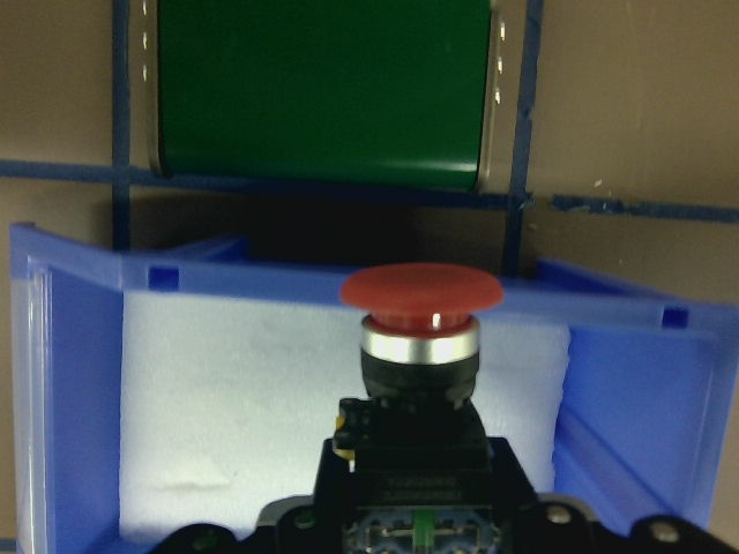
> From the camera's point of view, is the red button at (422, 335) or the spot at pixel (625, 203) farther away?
the spot at pixel (625, 203)
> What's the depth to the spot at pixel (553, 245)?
Close to 0.338 m.
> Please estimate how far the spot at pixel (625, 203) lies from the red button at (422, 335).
The distance is about 0.266 m.
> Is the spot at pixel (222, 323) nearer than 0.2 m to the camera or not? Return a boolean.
false
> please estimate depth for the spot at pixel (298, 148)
I'd say 0.252 m.
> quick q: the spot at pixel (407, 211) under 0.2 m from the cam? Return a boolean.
false
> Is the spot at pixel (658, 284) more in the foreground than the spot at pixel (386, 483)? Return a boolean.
false
